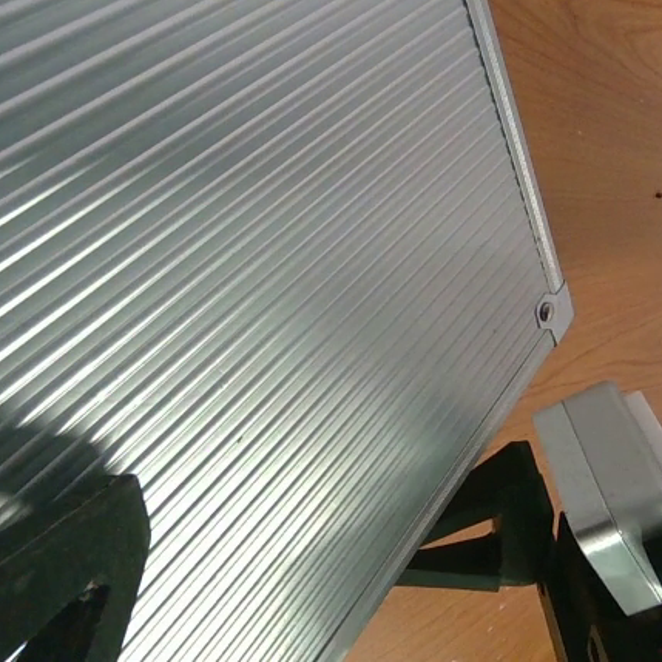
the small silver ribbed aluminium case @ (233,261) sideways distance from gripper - 3 centimetres left
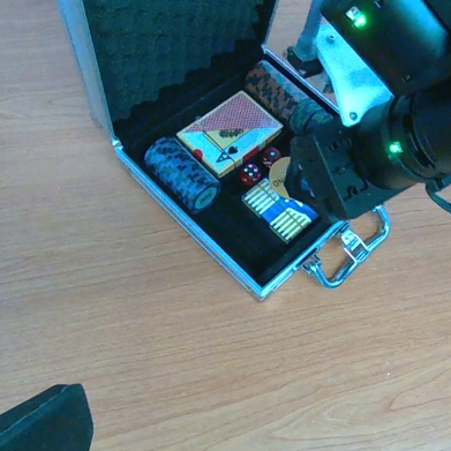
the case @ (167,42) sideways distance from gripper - 11 centimetres left
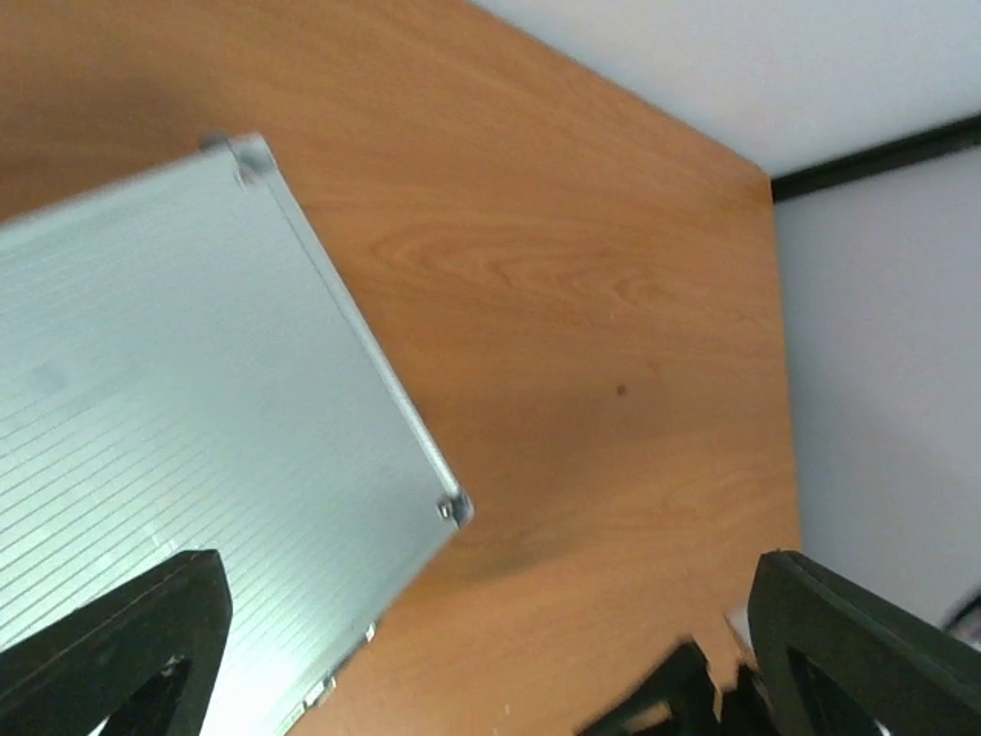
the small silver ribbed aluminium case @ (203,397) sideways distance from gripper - 11 centimetres left
